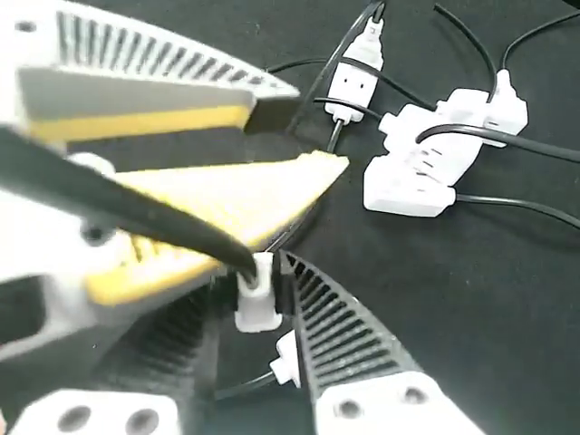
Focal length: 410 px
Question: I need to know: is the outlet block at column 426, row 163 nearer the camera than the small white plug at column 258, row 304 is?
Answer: No.

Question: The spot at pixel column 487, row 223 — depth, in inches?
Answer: Roughly 10.4 in from the viewpoint.

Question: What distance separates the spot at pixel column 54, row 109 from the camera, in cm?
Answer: It's about 9.8 cm away.

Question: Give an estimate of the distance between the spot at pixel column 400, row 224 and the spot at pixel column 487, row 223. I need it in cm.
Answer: Close to 5.7 cm.

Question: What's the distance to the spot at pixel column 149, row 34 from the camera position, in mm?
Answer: Roughly 107 mm from the viewpoint.

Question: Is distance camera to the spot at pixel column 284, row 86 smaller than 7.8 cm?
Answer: No.

